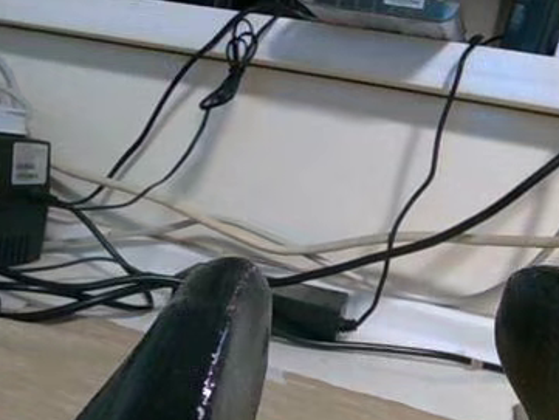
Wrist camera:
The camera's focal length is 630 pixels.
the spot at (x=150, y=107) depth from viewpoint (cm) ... 56
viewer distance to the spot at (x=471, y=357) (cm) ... 46
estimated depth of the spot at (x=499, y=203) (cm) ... 39
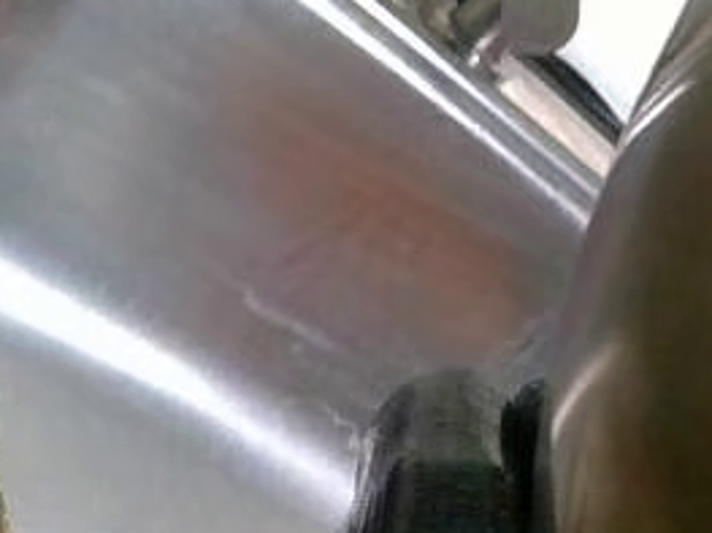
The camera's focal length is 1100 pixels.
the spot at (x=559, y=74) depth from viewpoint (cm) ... 49
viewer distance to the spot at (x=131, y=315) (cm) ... 44
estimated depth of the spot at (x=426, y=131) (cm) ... 41
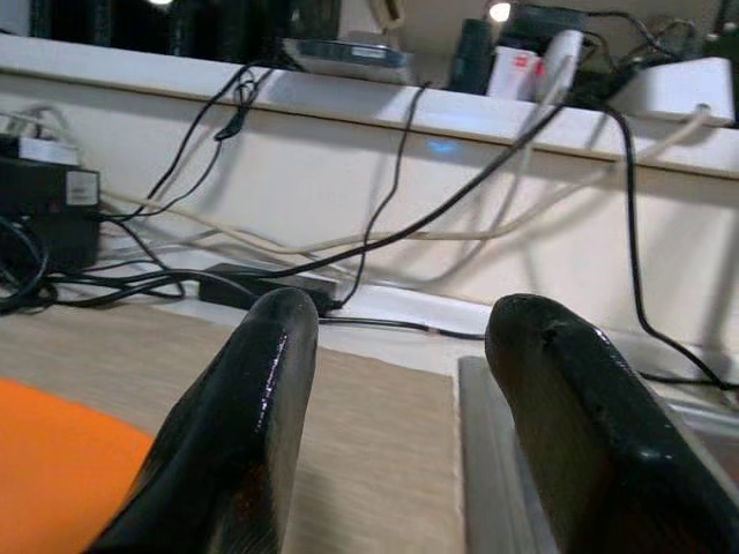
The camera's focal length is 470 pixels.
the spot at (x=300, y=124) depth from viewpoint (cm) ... 49
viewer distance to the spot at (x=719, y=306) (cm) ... 45
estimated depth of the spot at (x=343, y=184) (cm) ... 49
